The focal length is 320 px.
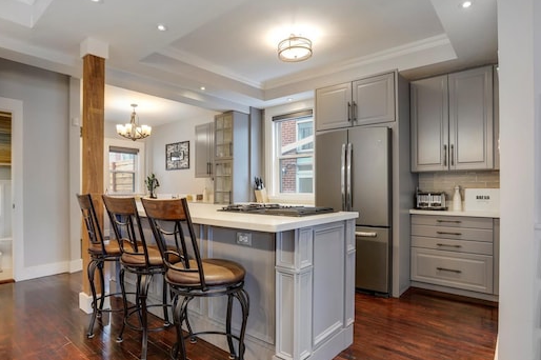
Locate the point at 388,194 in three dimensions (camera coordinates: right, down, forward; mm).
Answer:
(1254, 159, 3532)

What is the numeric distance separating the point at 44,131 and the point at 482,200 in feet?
17.3

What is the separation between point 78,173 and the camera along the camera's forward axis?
421cm

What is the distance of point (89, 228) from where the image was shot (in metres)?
2.51

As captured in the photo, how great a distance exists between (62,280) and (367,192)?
12.3 ft

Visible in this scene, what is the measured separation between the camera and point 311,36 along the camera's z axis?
136 inches

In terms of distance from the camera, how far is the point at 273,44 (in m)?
3.63

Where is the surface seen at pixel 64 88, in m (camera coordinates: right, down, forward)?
(-2.74, -1.21, 4.15)

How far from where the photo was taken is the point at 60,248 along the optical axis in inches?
159

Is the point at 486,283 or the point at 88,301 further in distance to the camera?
the point at 486,283

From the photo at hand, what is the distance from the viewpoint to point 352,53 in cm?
385

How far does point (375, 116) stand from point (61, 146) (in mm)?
3963

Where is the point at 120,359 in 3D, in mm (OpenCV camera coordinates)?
(-987, 1180, 1991)

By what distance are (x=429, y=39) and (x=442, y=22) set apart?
87 centimetres

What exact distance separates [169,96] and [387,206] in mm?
3104

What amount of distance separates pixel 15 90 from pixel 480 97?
5210 mm

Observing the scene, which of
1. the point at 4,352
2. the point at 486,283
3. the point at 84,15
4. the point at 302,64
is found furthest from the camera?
the point at 302,64

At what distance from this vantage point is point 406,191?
12.4 ft

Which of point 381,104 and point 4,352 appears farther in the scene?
point 381,104

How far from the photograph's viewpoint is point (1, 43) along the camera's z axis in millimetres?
2785

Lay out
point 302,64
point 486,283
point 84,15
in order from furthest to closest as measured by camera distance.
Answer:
point 302,64 > point 486,283 > point 84,15

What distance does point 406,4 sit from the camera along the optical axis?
9.42 ft
